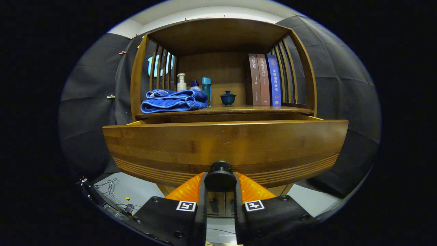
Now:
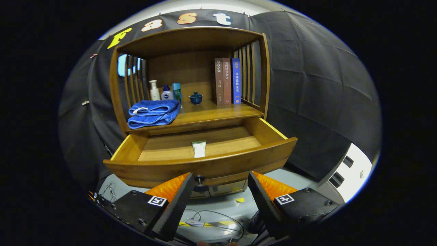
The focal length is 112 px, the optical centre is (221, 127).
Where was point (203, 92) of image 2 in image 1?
[236, 94]
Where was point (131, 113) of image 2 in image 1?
[148, 96]
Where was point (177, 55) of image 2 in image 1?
[209, 54]
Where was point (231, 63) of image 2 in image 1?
[266, 59]
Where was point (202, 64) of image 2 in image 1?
[235, 64]
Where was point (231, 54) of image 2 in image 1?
[265, 56]
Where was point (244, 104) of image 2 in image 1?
[285, 105]
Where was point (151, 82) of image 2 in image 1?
[178, 75]
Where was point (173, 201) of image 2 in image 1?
on the gripper
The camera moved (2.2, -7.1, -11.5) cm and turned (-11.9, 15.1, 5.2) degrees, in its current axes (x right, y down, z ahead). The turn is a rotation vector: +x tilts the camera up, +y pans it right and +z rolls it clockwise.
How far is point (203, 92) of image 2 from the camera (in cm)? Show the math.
Match in image 1: (236, 94)
Lens distortion: too large to triangulate
Estimated depth ≈ 61.8 cm
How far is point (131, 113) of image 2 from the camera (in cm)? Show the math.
Match in image 1: (148, 96)
Lens distortion: too large to triangulate
Estimated depth ≈ 29.6 cm
